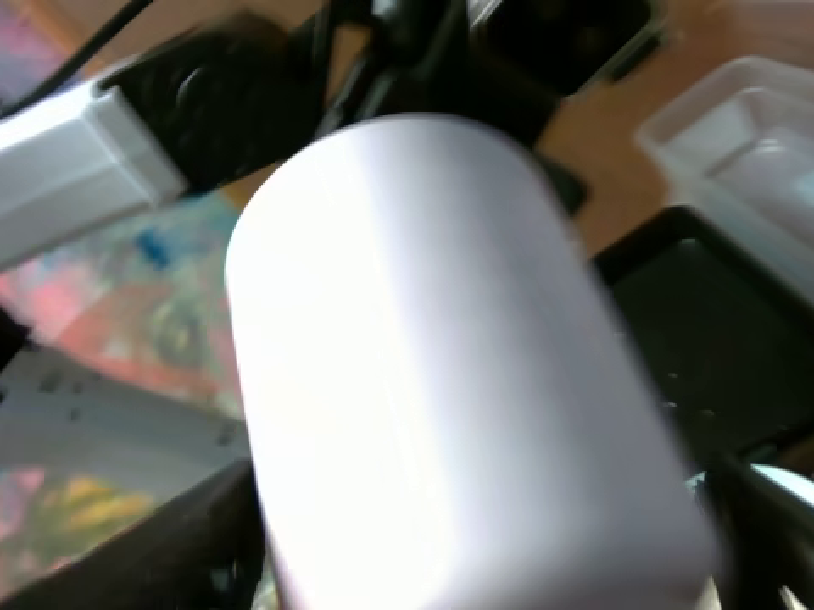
Prompt: how far ahead along the gripper direction is the black tray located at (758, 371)
[m] Just the number.
Response: 0.295

Prompt: From the jaws, how far left or right is the black tray? [m] Just the number. Positive means right.
Response: 0.220

